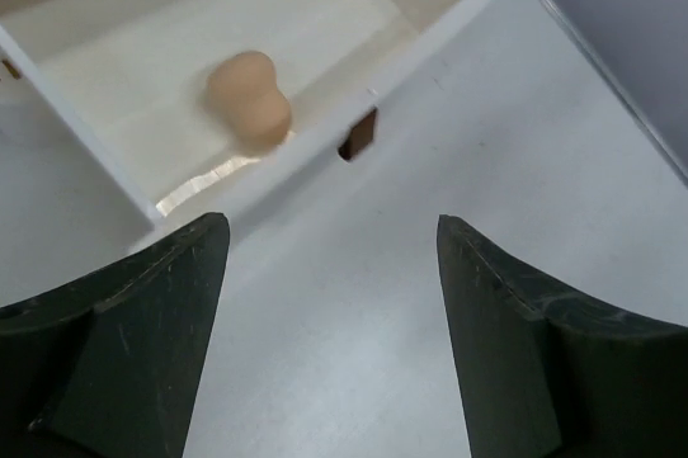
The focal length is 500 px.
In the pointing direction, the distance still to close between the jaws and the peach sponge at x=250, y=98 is 12 cm.
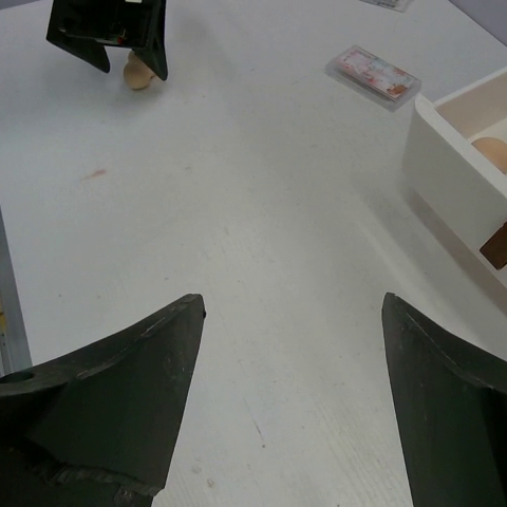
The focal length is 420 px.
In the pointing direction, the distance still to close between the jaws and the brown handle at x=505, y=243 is 11 cm.
